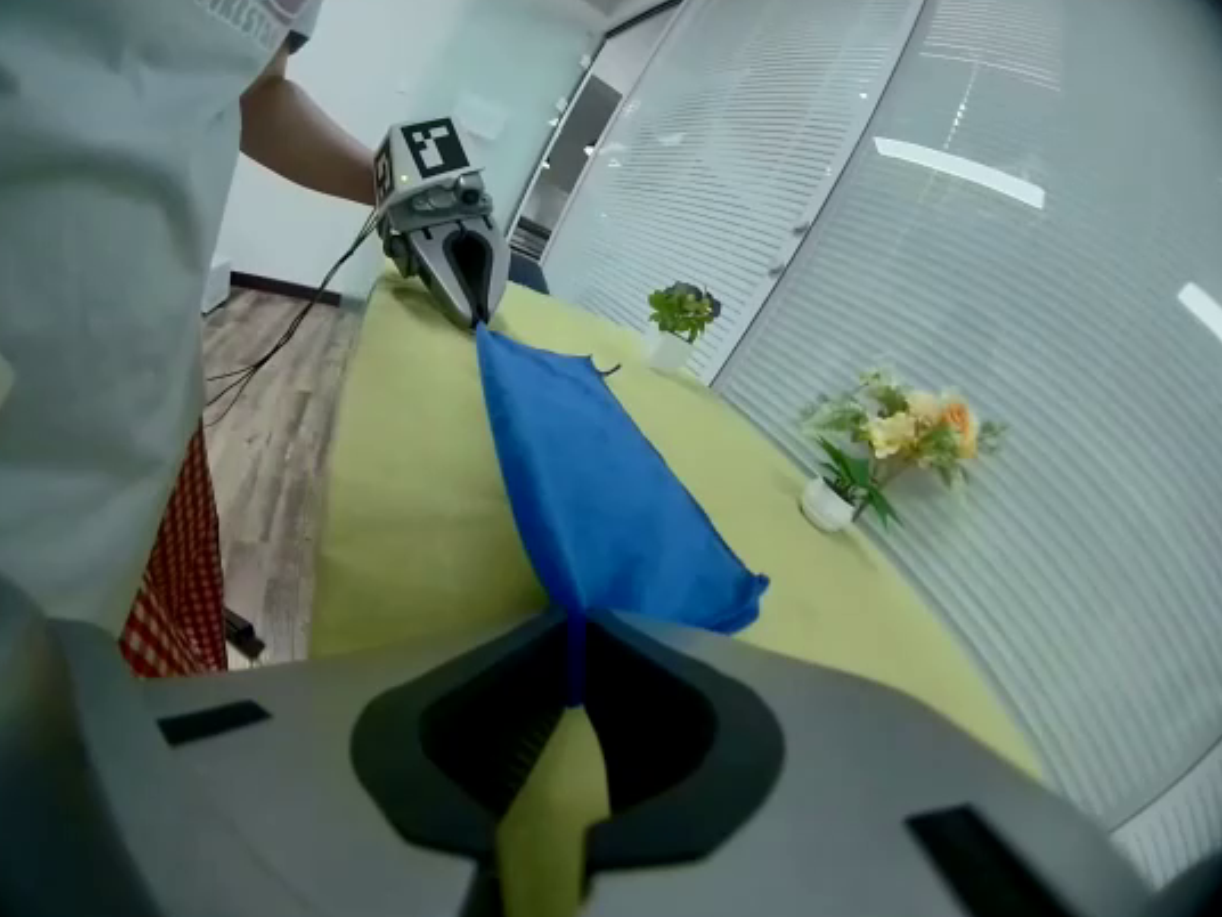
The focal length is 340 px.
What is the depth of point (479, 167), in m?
0.26
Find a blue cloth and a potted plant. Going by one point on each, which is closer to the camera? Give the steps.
Blue cloth: at (605, 487), depth ≈ 18.5 cm
Potted plant: at (682, 309), depth ≈ 52.8 cm
Comparison: 18.5 < 52.8
Answer: blue cloth
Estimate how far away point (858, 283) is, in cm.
46.0
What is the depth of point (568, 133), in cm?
199.8
